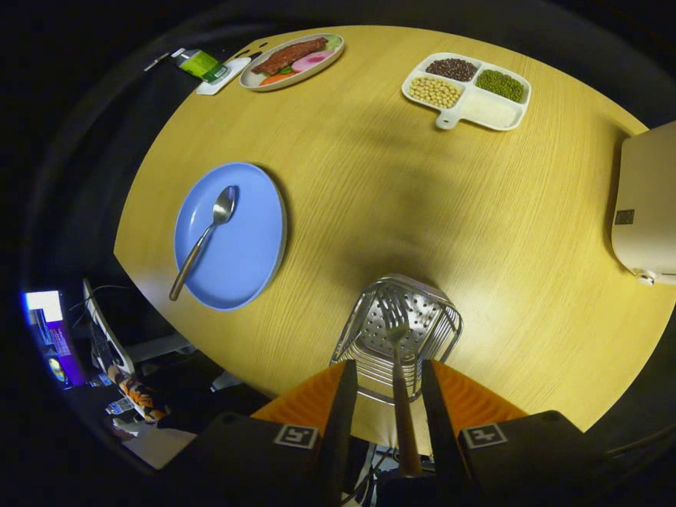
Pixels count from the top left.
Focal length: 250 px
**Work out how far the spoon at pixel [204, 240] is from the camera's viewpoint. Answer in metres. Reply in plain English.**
The spoon at pixel [204, 240] appears at a camera distance of 0.327m.

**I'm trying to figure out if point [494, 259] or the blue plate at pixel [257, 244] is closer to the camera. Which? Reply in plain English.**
Comparing how far point [494, 259] and the blue plate at pixel [257, 244] are from the camera, the nearer is point [494, 259].

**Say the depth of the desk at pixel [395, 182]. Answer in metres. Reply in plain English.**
The distance between the lens and the desk at pixel [395, 182] is 0.265m.

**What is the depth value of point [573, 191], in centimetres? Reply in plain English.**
In this image, the depth of point [573, 191] is roughly 19.4cm.

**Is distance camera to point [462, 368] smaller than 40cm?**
Yes.

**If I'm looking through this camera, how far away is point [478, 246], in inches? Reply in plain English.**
From the viewpoint of this photo, point [478, 246] is 9.2in away.

